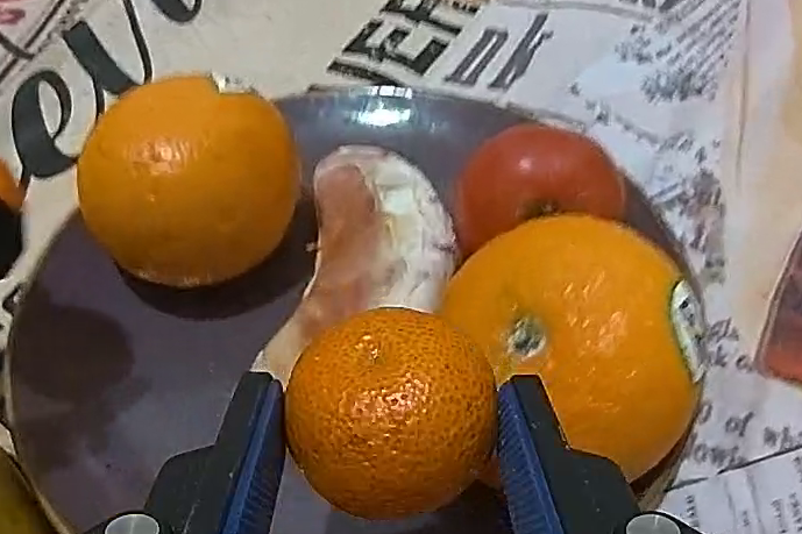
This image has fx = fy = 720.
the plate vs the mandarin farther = plate
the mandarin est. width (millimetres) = 33
